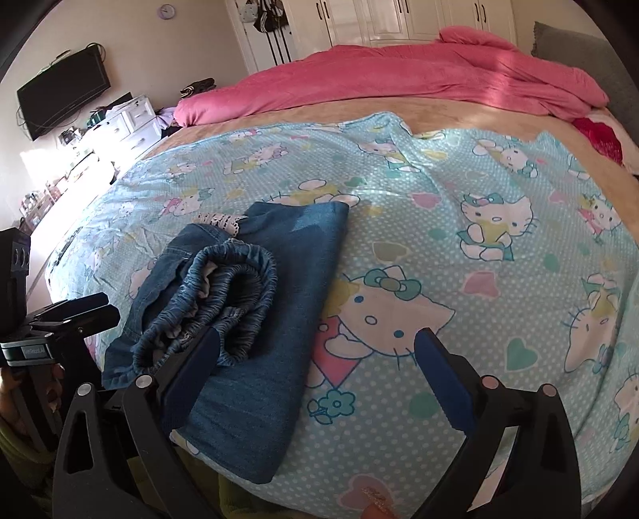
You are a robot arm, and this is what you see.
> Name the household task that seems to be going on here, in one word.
Folding
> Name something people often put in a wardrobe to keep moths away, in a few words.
Cedar blocks or mothballs
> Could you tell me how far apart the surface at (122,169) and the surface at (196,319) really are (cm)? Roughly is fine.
173
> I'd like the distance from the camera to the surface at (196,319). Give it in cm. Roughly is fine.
14
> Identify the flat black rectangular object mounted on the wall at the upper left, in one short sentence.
It is a television.
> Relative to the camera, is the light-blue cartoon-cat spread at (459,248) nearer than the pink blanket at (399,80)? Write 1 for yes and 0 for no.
1
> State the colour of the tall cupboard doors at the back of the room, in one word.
White
